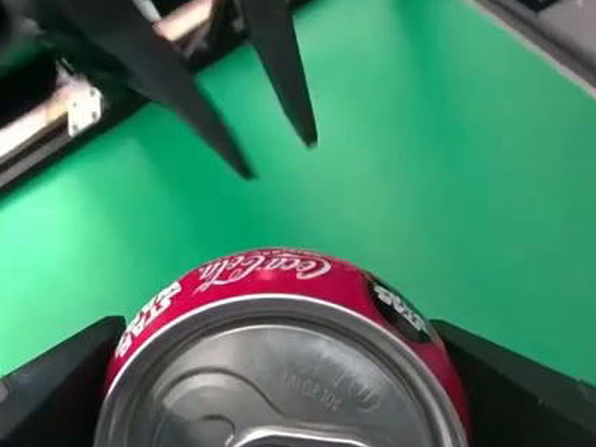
### the red cola can at (x=282, y=413) less than 3 inches from the end effector fingertips
(Y/N)
Y

